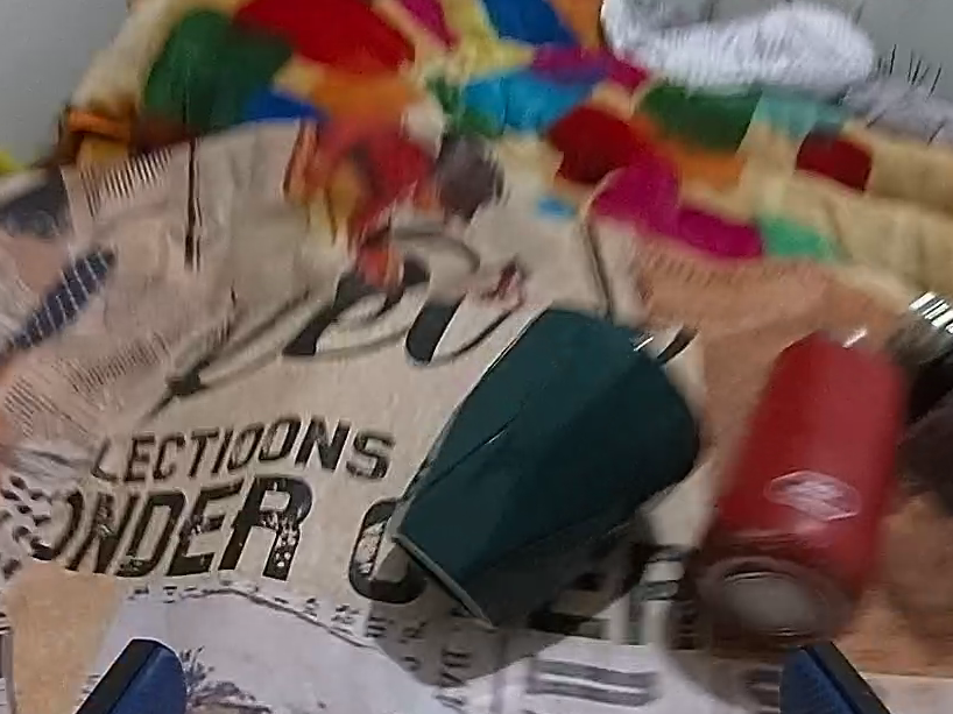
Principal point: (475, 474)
Determine the 3D coordinates of the red flask in the camera frame, defined as x right, y down, z forward, and express them in inches.
(3.7, 0.6, 7.6)
Determine the vector, in inches, from the camera's origin to the dark green mug, with components along x right, y down, z forward.
(0.7, 0.2, 7.6)
